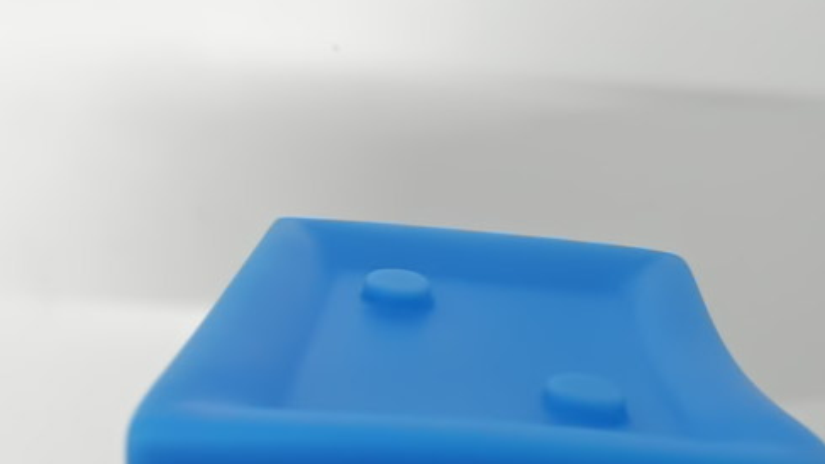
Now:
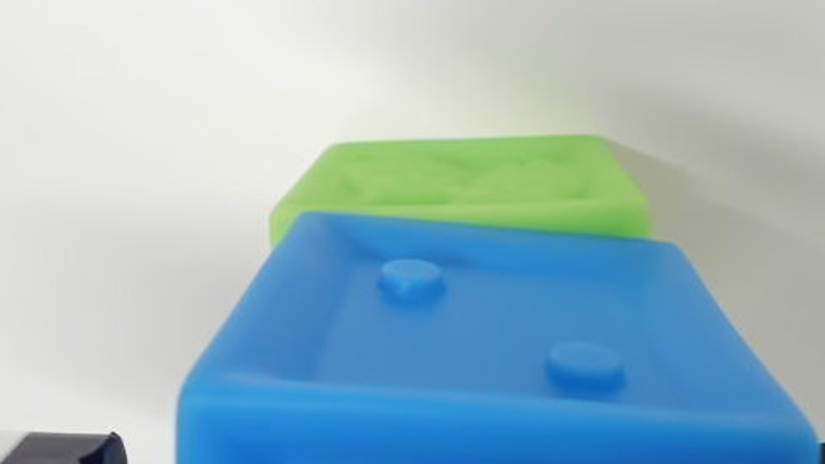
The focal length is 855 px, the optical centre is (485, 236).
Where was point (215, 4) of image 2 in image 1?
out of view
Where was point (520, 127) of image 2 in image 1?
out of view
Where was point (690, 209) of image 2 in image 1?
out of view
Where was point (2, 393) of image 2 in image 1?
out of view
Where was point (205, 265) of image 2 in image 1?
out of view
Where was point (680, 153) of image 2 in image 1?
out of view
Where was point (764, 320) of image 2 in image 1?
out of view
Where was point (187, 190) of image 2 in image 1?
out of view
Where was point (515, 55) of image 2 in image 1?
out of view
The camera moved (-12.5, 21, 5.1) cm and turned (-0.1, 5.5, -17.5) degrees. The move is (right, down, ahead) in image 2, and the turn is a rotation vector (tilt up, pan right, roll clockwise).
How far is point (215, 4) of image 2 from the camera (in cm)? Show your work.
Same point in image 1: out of view, so can't triangulate
Depth ≈ 16.0 cm
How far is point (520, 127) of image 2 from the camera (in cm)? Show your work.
Same point in image 1: out of view, so can't triangulate
Depth ≈ 16.6 cm
